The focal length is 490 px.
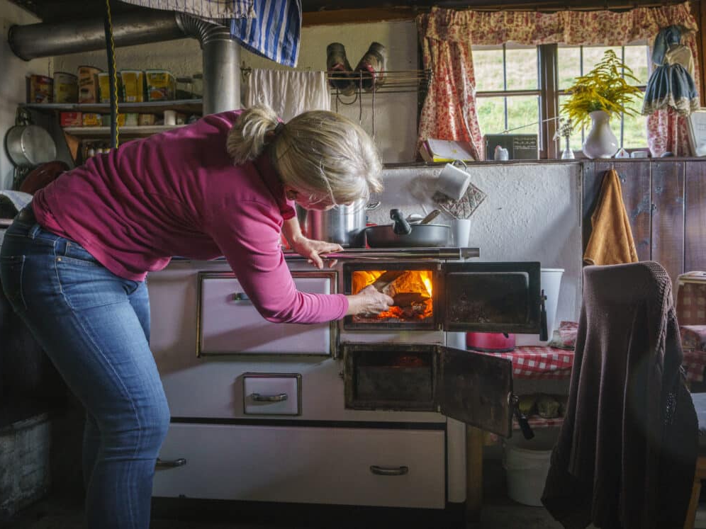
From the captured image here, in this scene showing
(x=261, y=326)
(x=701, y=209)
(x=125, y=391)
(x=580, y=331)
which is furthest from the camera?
(x=701, y=209)

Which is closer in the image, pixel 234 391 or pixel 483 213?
pixel 234 391

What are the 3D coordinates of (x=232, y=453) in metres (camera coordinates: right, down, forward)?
(-0.46, 0.73, 1.90)

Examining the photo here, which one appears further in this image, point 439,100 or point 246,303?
point 439,100

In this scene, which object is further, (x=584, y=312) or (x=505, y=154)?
(x=505, y=154)

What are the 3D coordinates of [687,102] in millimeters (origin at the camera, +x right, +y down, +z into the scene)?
(1745, -846, 2565)

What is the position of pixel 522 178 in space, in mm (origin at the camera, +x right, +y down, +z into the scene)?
(930, -470, 2700)

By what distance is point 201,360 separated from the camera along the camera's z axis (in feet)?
6.33

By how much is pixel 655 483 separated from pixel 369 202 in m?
1.87

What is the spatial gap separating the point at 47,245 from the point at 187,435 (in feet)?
3.57

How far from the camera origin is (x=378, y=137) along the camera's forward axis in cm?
296

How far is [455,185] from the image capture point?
8.51 feet

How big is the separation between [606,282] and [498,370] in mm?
419

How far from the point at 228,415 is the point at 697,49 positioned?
317 cm

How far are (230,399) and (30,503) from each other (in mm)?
1037

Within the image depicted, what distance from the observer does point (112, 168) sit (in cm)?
116

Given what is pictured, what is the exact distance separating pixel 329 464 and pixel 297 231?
34.7 inches

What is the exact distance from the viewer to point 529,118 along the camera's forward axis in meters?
3.00

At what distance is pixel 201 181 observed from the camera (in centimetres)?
111

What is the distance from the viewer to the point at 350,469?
1839 millimetres

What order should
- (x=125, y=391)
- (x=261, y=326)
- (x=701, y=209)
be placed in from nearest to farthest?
(x=125, y=391), (x=261, y=326), (x=701, y=209)

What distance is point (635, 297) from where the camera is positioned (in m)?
1.26

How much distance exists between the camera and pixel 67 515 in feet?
6.68
